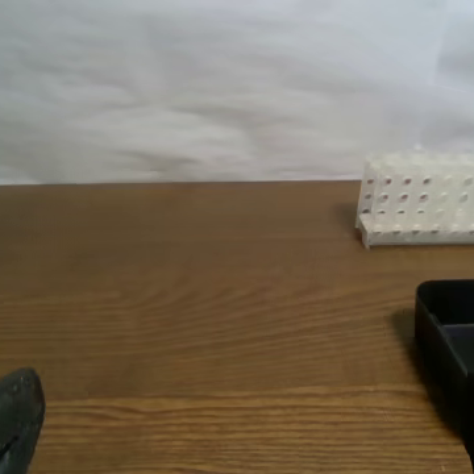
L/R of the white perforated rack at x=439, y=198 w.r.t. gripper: Right.
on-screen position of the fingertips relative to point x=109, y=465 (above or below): Above.
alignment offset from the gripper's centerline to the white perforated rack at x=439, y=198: Right by 0.195 m; down by 0.090 m.
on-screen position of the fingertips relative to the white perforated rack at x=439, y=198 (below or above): Below.
